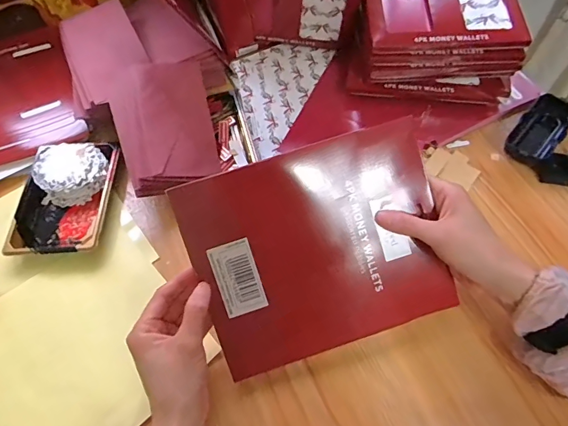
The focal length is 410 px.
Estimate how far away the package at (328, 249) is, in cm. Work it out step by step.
Endpoints: (193, 269), (430, 190)
Physical span ≈ 23.8 cm
Apparent span = √((430 - 193)² + (269 - 190)²) = 250 px
Distance from the camera = focal length · physical span / apparent span = 410 · 23.8 / 250 = 39.0 cm
